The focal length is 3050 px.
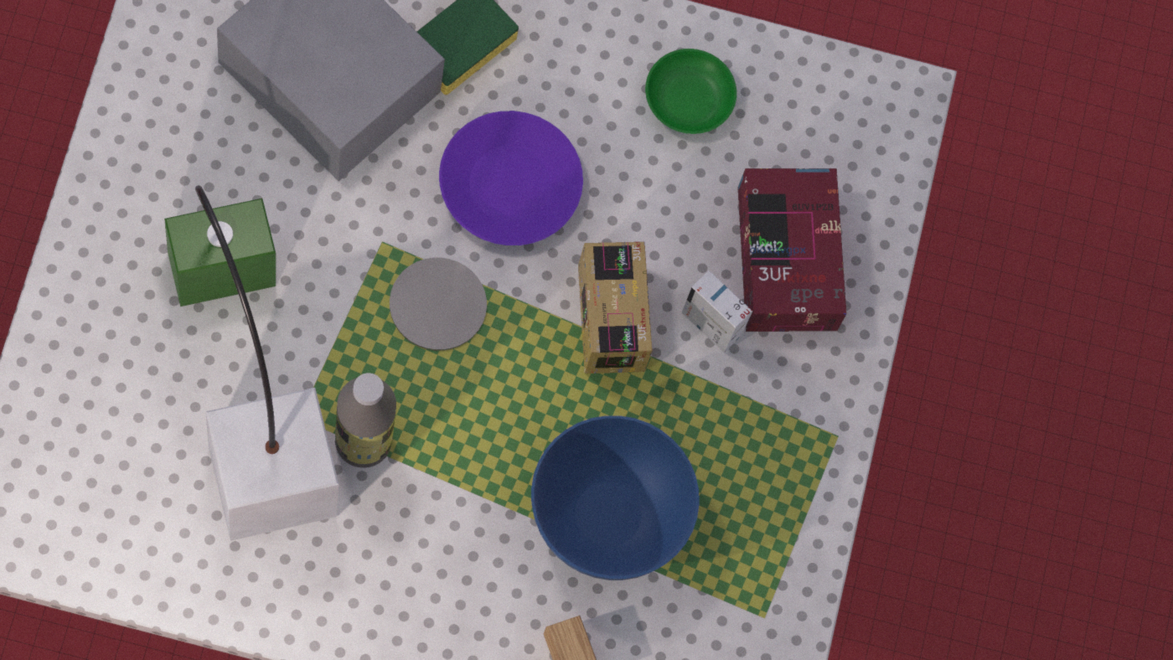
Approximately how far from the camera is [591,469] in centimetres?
323.0

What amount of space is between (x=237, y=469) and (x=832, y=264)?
682 mm

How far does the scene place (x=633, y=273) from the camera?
10.613 feet

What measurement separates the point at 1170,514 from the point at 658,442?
46.86 inches

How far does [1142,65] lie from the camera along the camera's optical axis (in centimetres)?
434.9

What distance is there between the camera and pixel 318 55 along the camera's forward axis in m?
3.258

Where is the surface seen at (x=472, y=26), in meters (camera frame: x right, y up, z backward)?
(-0.125, 0.333, -3.353)

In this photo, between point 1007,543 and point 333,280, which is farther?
point 1007,543

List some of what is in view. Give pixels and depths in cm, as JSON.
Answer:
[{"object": "box", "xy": [792, 250], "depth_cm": 327.7}, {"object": "coaster", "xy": [437, 304], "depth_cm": 327.8}]

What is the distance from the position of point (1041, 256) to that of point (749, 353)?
3.462 ft

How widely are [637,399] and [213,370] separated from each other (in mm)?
452

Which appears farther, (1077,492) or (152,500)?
(1077,492)

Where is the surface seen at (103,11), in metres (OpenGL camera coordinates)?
(-0.668, 0.441, -4.222)

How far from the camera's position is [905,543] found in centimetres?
409.2

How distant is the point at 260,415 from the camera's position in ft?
10.132

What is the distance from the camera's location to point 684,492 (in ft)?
10.482

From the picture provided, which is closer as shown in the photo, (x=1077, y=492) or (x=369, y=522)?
(x=369, y=522)

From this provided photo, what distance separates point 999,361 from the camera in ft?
13.738
